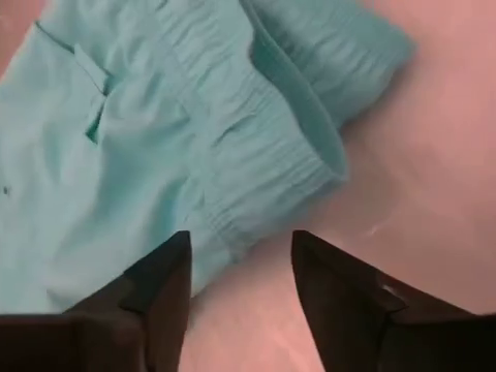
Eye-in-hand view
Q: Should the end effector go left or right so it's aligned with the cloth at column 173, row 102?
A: Left
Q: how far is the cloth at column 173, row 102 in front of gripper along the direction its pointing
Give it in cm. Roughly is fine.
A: 8 cm
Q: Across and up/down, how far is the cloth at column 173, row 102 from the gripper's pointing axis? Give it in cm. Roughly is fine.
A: Left by 3 cm and up by 4 cm
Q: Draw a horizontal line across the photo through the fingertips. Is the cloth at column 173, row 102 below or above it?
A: Above
